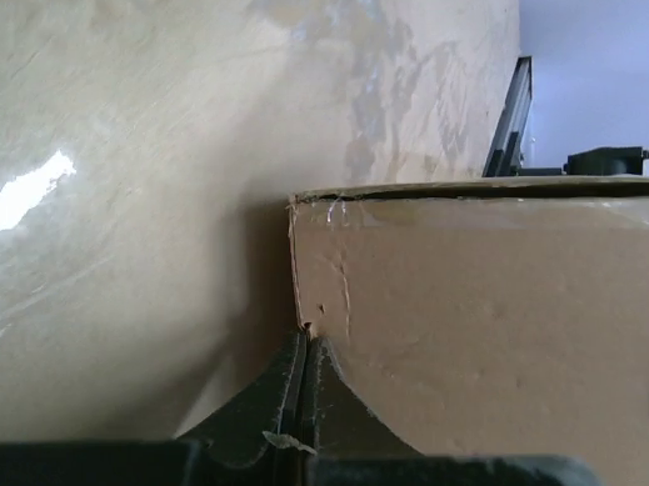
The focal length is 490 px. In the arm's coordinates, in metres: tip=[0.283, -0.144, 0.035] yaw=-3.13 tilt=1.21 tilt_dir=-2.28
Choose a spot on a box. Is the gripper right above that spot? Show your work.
Box: at (499, 315)
Spot straight below the gripper: (241, 337)
Offset right in the image ≈ 0.019 m
Offset up in the image ≈ 0.012 m
Image right, in the arm's axes = (cos(yaw), sin(yaw)) = (cos(-3.13), sin(-3.13)) = (-1.000, -0.012)
Image up, in the arm's axes = (-sin(yaw), cos(yaw)) = (0.012, -1.000)
Move = offset right × image right + offset up × image up = 0.019 × (-1.000, -0.012) + 0.012 × (0.012, -1.000) = (-0.019, -0.012) m
New position = tip + move = (0.283, -0.144) + (-0.019, -0.012) = (0.264, -0.156) m
Length of the move = √((-0.019)² + (-0.012)²) = 0.022 m
Lined up (within 0.02 m)? 0.022 ≥ 0.02, so no
